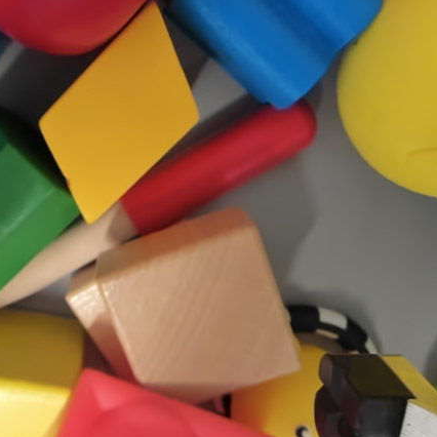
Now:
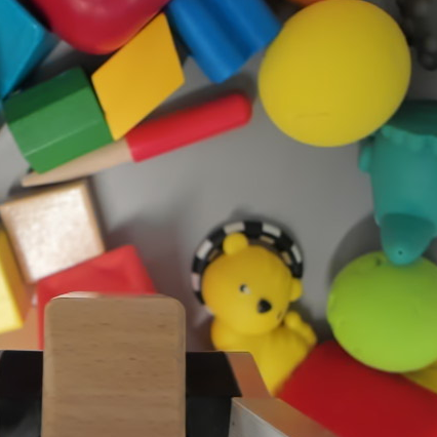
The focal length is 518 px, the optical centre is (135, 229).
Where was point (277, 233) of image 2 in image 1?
[342, 323]
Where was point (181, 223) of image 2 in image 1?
hidden
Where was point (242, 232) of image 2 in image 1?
[290, 324]
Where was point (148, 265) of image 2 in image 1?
hidden
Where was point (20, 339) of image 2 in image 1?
out of view
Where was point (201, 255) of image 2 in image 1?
hidden
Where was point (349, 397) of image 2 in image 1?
out of view
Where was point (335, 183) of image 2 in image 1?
[435, 247]
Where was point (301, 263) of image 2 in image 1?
hidden
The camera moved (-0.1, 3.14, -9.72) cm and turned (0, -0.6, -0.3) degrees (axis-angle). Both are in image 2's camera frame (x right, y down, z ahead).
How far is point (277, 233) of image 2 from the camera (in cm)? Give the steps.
Same point in image 1: (342, 323)
Lens distortion: small
Corrected for the turn = (342, 323) rotated by (0, 0.6, 0.3) degrees = (348, 325)
Shift in y = 325 - 233 = 92 px
Pixels from centre = 325 - 229 = 96 px
Depth = (focal length · move down - pixels from centre · move ahead) / shift = (518 · 3.14 - 96 · (-9.72)) / 92 = (1626.52 - (-933.12)) / 92 = 2559.64 / 92 = 27.8 cm
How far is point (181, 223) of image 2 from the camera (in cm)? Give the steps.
Same point in image 1: hidden, so can't triangulate
Depth by eye ≈ 28.3 cm
